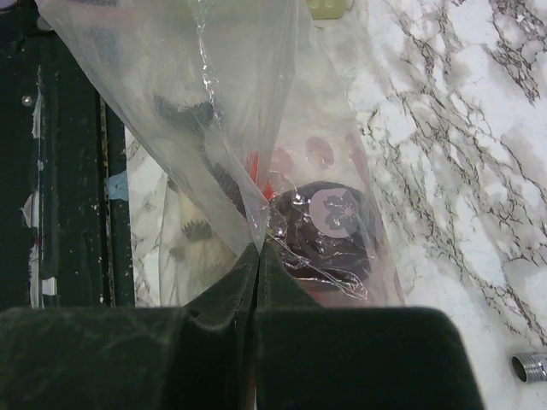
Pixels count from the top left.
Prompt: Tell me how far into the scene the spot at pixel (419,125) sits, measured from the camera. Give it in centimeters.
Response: 29.9 cm.

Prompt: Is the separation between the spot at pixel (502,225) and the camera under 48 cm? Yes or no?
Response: Yes.

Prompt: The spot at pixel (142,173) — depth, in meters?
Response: 0.324 m.

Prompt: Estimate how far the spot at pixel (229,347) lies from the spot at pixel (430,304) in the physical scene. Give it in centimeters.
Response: 25.3 cm.

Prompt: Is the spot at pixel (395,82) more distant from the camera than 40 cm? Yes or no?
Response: No.

